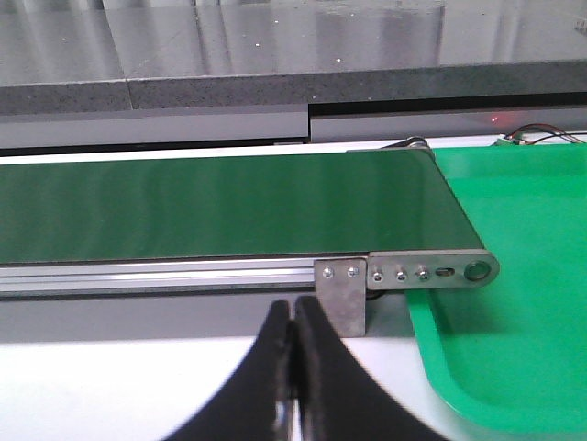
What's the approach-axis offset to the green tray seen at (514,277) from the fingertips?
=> Close to 22.0 cm.
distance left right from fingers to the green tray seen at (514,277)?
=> My estimate is 17.1 cm right.
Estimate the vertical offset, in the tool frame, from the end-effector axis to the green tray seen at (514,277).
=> Go 10.4 cm down.
